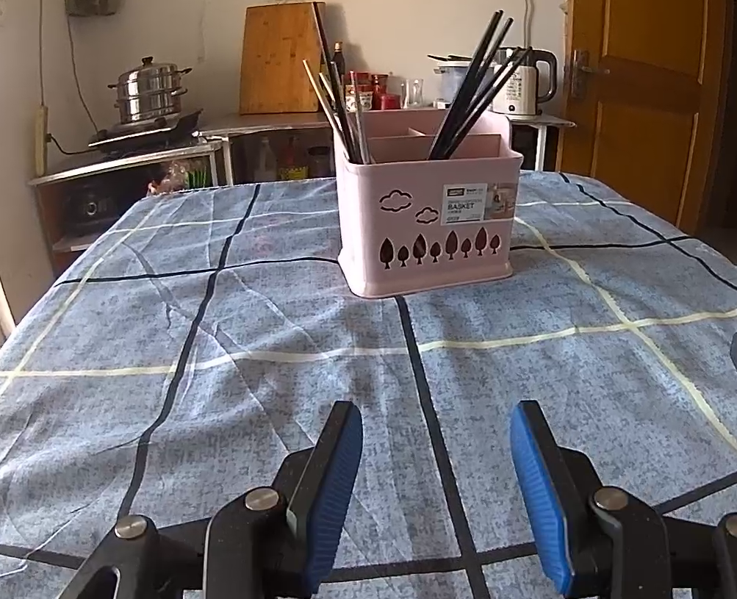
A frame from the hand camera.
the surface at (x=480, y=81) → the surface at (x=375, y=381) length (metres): 0.227
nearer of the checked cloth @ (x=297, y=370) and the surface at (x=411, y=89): checked cloth @ (x=297, y=370)
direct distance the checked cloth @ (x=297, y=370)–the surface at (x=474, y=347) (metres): 0.119
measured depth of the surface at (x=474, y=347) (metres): 0.301
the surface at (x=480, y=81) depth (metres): 0.300
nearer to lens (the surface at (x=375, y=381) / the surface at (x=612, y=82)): surface at (x=375, y=381)
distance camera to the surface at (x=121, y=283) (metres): 0.408
